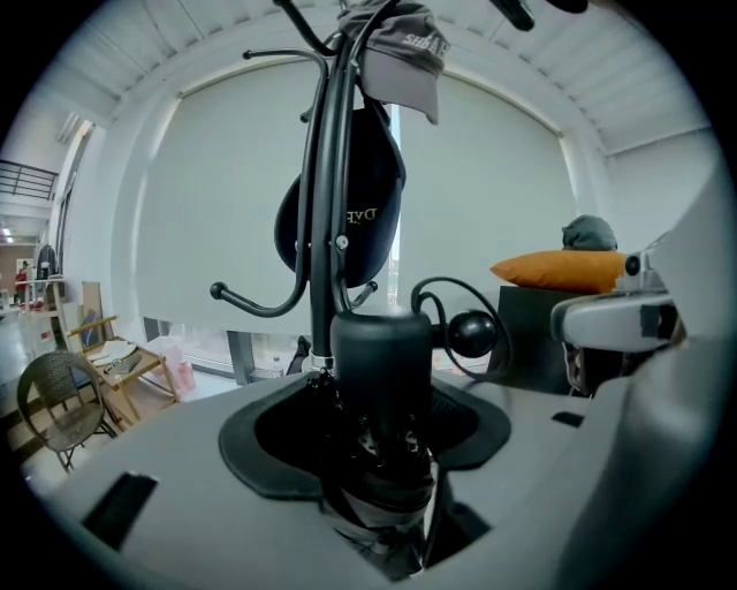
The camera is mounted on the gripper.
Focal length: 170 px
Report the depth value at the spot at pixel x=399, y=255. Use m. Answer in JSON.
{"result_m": 0.781}
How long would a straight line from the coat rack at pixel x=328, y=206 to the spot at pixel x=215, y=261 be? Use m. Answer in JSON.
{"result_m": 0.921}
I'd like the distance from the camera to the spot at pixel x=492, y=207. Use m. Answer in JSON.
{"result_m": 0.807}
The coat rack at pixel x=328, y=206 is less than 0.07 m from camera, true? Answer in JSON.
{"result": false}
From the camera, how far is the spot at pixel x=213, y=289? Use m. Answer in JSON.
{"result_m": 0.159}
